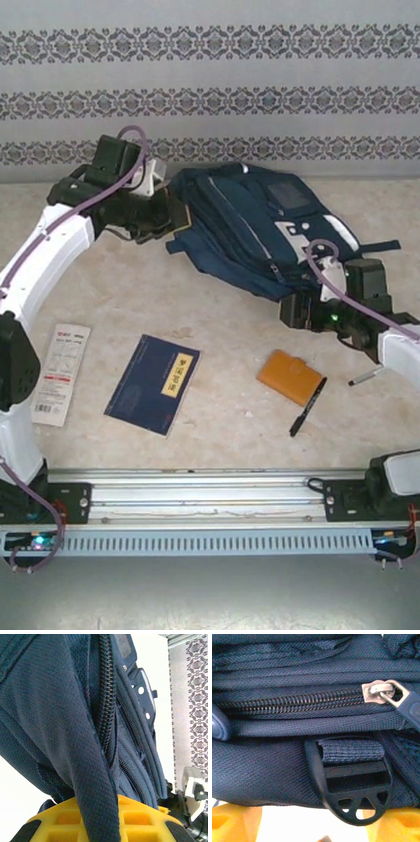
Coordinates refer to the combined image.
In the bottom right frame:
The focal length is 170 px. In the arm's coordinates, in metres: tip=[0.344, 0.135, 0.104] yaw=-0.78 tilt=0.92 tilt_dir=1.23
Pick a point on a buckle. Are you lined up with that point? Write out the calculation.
Buckle: pixel (353, 783)
Going straight down, the gripper lands at: (313, 804)
Error right in the image ≈ 0.027 m
Error up in the image ≈ 0.008 m
Image right, in the arm's axes = (cos(yaw), sin(yaw)) = (cos(-0.78), sin(-0.78)) = (0.711, -0.703)
Image up, in the arm's axes = (-sin(yaw), cos(yaw)) = (0.703, 0.711)
Move = error right · image right + error up · image up = 0.027 · (0.711, -0.703) + 0.008 · (0.703, 0.711) = (0.025, -0.013) m
Goal = tip + move = (0.344, 0.135) + (0.025, -0.013) = (0.369, 0.122) m
Distance to move = √(0.025² + (-0.013)²) = 0.028 m
Lined up (within 0.02 m)? 0.028 ≥ 0.02, so no
